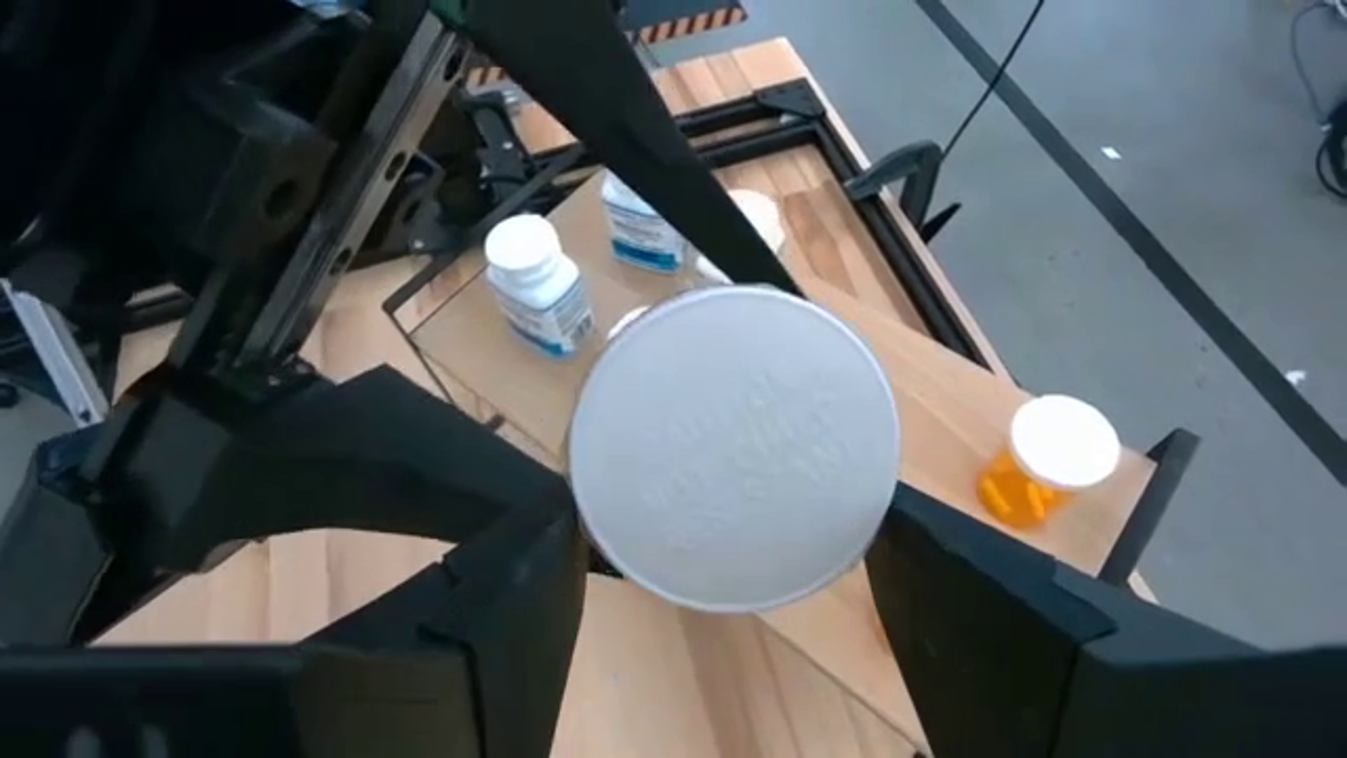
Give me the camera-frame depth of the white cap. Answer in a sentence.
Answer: The picture puts the white cap at a depth of 3.6 inches.
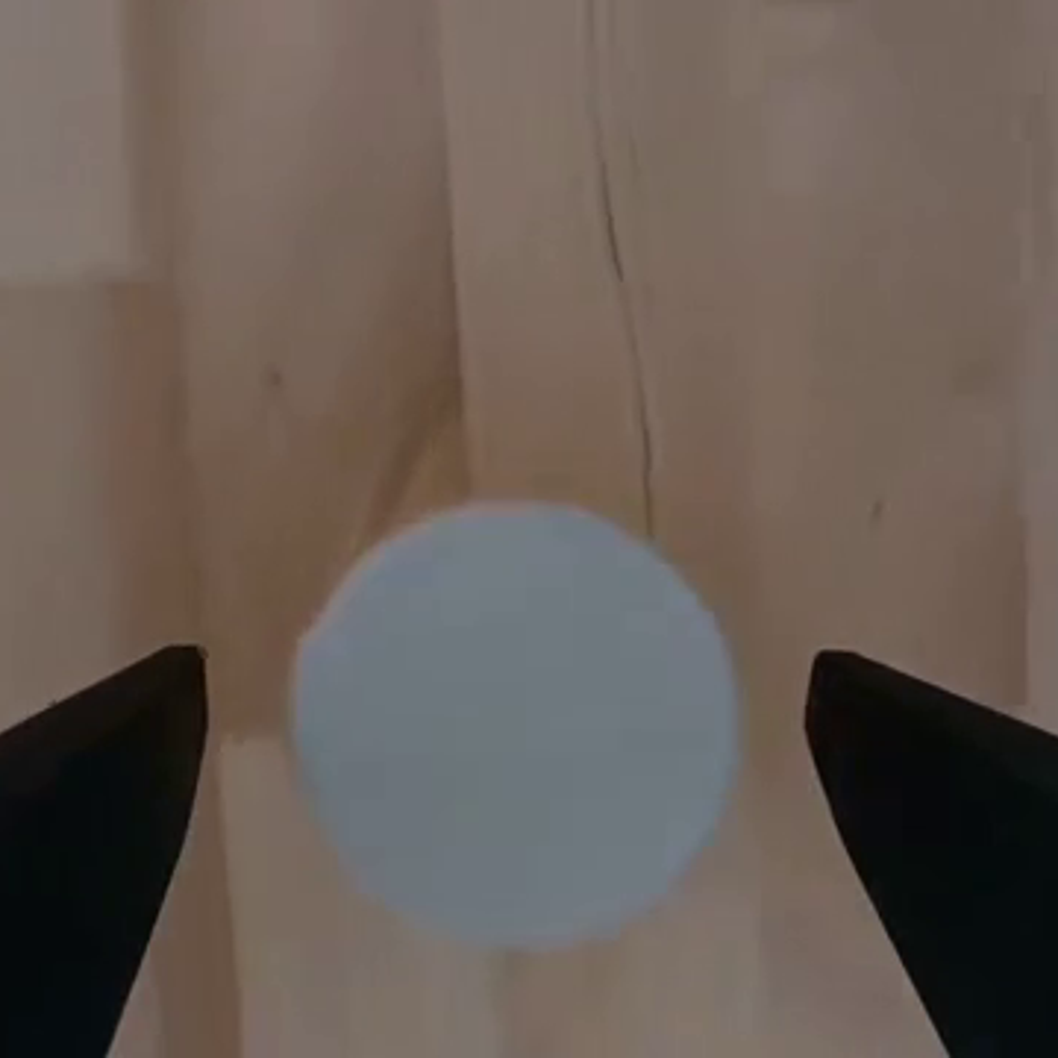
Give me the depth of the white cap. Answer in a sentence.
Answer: The picture puts the white cap at a depth of 3.8 inches.
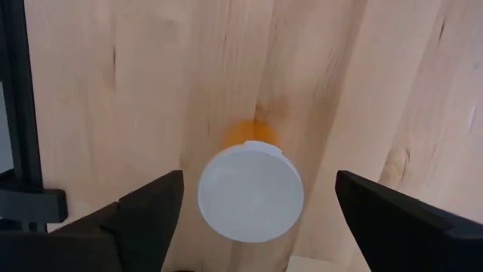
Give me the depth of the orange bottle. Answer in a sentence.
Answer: The picture puts the orange bottle at a depth of 3.9 inches.
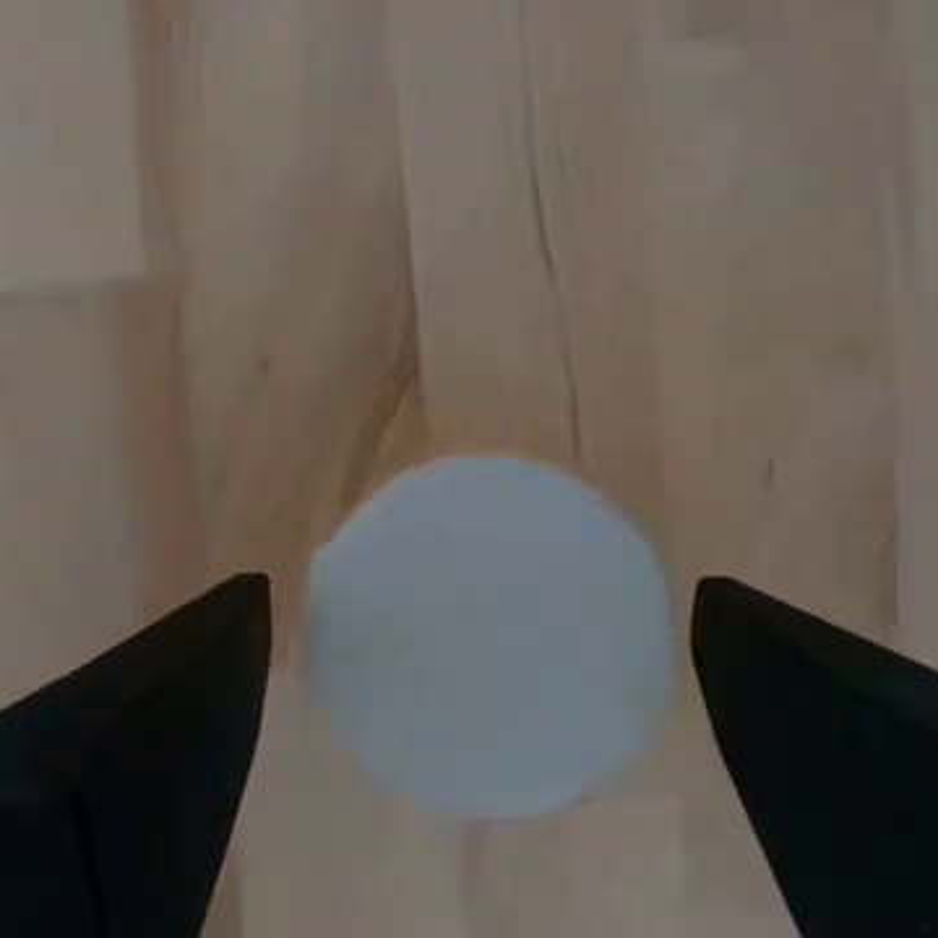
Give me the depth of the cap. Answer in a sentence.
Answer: The picture puts the cap at a depth of 4.1 inches.
